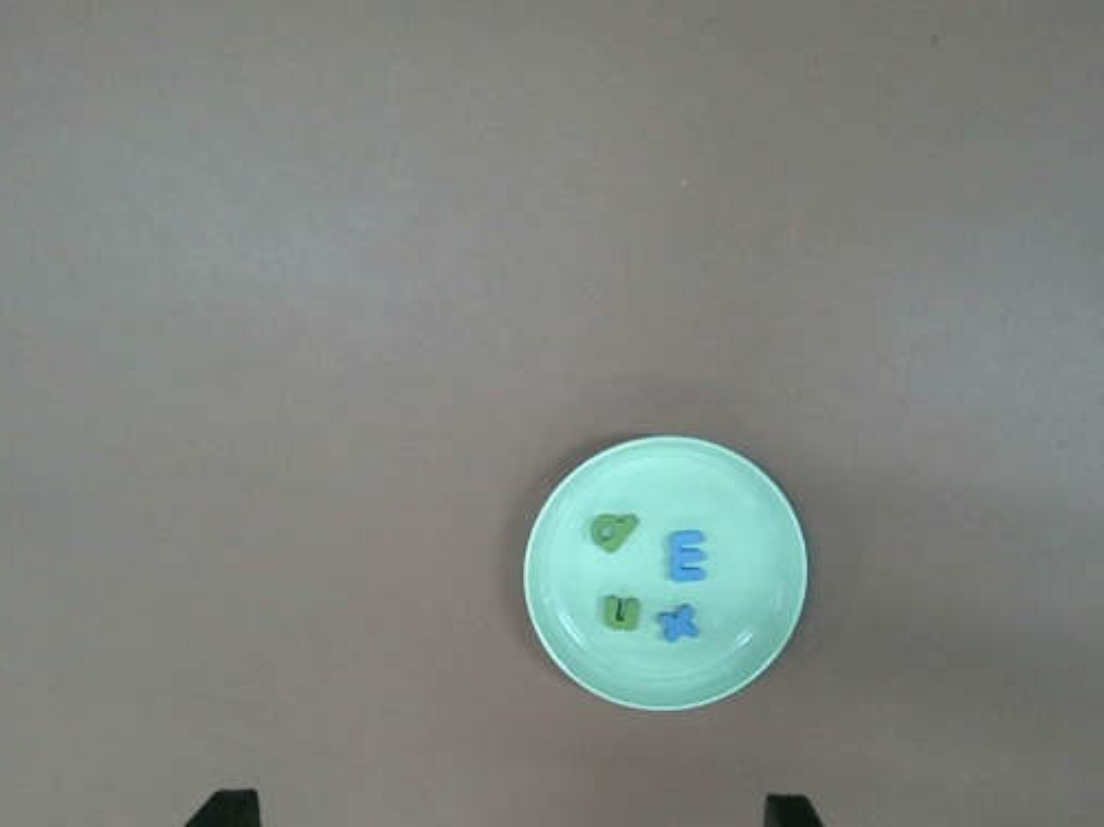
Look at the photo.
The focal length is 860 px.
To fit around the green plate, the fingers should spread 200 millimeters.
